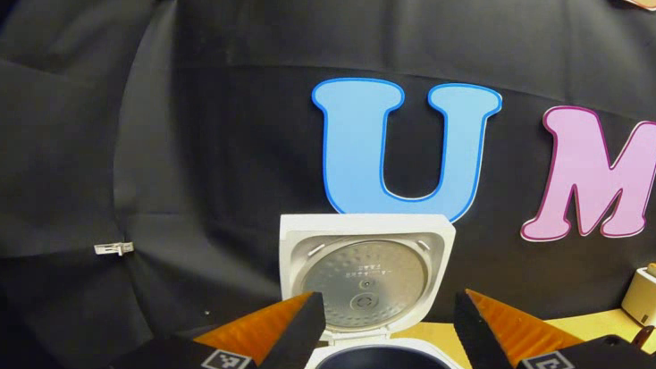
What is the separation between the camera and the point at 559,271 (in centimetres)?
45.0

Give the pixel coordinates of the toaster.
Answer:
(651, 290)

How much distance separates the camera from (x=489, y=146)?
1.384ft

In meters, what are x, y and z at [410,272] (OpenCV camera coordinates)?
(0.111, 0.145, 0.376)

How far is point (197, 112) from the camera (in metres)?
0.57

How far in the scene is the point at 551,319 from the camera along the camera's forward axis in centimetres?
50.3

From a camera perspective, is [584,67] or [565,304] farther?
[565,304]

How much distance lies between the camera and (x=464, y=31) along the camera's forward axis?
384 mm

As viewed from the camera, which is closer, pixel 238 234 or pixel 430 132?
pixel 430 132

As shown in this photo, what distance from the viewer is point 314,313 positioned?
13.9cm

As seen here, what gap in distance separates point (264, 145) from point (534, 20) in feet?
1.92

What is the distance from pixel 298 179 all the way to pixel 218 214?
0.784ft

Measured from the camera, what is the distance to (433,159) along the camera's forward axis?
0.46m

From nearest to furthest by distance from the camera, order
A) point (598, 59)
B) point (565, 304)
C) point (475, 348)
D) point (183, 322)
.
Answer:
1. point (475, 348)
2. point (598, 59)
3. point (565, 304)
4. point (183, 322)

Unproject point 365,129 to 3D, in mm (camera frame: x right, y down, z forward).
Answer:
(63, -105, 474)

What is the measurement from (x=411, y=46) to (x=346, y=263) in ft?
1.33

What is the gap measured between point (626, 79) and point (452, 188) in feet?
1.52

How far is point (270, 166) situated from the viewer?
0.56 metres
